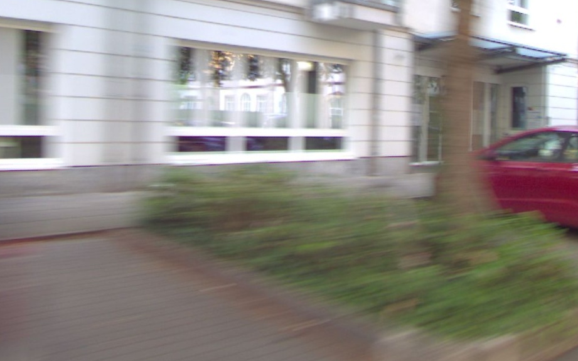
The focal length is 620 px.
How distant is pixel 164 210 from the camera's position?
661 centimetres

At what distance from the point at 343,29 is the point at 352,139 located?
2175 millimetres

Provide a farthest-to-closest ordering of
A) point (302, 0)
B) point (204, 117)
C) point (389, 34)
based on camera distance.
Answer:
point (389, 34)
point (302, 0)
point (204, 117)

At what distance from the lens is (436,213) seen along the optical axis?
16.9ft

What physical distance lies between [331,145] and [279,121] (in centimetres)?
410

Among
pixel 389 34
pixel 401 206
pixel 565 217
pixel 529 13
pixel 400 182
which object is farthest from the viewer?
pixel 529 13

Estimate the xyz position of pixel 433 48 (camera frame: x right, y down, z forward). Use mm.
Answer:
(3722, -3281, 16151)

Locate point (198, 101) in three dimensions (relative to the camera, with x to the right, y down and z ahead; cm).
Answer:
(-153, -127, 1030)

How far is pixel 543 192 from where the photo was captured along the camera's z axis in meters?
8.84

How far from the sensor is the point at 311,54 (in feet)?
39.9

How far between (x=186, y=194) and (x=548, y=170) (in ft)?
16.8

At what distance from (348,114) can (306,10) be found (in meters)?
2.41

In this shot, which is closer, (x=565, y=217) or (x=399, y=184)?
(x=399, y=184)

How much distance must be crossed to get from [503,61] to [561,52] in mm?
1705

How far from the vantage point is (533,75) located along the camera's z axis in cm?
1879

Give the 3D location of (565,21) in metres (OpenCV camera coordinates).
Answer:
(8.28, -4.63, 19.00)

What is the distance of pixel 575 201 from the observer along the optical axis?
855 cm

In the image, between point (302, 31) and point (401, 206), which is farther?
point (302, 31)

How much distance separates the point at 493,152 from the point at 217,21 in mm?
4857

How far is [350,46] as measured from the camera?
1266 centimetres

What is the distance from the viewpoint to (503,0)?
1656cm

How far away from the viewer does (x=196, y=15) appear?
10.1m

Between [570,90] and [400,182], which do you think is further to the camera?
[570,90]
